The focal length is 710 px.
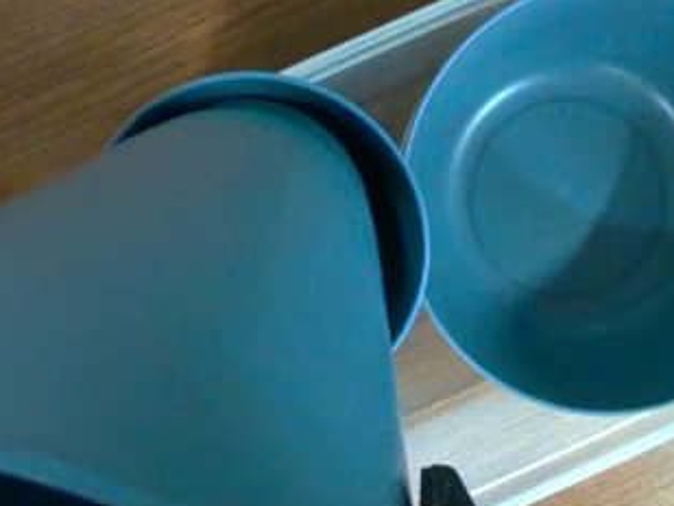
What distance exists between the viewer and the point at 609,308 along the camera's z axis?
0.319 m

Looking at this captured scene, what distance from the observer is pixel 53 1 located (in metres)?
0.351

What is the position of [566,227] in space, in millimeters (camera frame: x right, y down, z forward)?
(108, -12, 324)

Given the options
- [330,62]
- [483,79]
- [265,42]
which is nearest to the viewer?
[330,62]

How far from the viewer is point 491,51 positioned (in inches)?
10.93

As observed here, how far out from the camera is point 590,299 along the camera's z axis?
323 millimetres

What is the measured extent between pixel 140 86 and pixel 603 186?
0.226 m

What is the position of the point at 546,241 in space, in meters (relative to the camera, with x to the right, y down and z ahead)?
(0.099, -0.006, 0.325)

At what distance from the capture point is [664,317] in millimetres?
304

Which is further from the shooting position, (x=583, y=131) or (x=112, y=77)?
(x=112, y=77)

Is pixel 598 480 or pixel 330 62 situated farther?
pixel 598 480

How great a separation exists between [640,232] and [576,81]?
0.251 feet

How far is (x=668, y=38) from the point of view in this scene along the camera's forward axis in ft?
0.909

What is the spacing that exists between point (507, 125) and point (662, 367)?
0.127m

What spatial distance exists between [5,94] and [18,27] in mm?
33

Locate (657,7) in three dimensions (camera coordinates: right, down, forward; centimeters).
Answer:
(12.5, -9.6, 26.3)

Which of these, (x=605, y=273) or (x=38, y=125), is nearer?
(x=605, y=273)

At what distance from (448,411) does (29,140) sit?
0.807 feet

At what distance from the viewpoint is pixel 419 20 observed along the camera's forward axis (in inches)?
9.89

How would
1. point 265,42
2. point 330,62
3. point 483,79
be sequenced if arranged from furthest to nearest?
1. point 265,42
2. point 483,79
3. point 330,62

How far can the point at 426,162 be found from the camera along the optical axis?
28.9 cm

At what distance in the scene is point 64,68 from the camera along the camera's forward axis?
0.354 m

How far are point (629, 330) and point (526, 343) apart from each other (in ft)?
0.156
